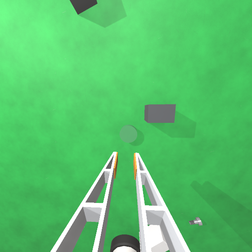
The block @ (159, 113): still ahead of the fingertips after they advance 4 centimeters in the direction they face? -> yes
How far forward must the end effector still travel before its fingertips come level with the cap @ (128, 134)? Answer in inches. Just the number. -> 3.7
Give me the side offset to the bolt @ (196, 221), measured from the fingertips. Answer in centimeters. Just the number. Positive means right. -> 18.3
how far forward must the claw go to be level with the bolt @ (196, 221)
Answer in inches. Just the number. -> 1.7
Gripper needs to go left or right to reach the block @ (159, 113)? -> right
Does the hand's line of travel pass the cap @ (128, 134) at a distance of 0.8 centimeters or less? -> no
